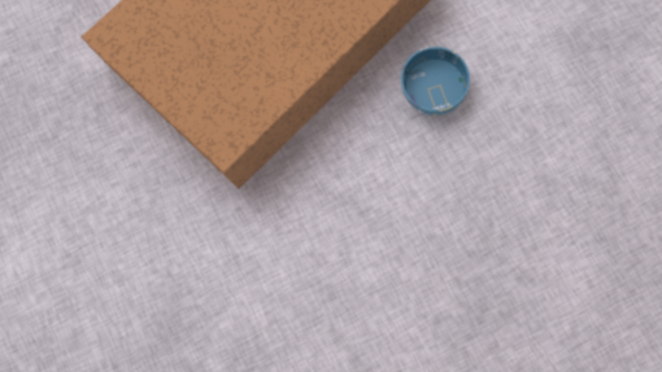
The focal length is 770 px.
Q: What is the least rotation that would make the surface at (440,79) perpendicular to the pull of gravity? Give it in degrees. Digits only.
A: 0
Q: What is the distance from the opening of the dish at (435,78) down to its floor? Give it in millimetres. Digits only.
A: 16
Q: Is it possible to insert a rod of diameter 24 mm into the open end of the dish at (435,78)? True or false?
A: True
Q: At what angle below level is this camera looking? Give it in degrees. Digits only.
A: 73
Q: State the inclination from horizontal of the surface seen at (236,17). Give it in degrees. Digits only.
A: 0
